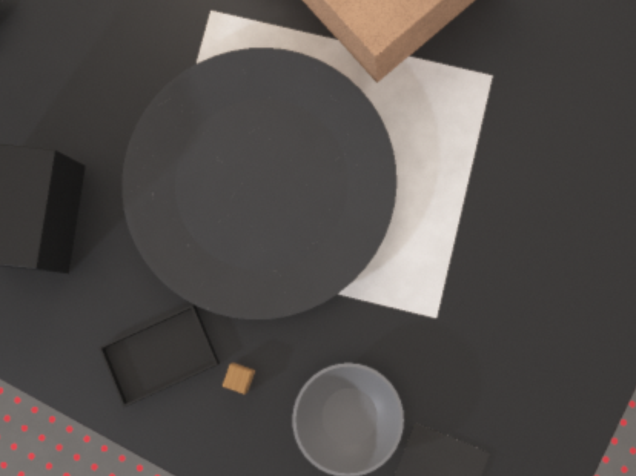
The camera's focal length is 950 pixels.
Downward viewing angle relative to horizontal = 83 deg
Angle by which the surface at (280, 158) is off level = 0 deg
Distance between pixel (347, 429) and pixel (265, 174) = 253 mm
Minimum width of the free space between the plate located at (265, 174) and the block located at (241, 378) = 42 mm
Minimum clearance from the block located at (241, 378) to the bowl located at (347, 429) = 49 mm
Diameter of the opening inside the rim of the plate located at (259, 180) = 259 mm
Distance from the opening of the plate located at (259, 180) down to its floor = 16 mm
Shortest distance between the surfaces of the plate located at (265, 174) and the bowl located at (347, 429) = 57 mm
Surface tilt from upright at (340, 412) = 90 deg
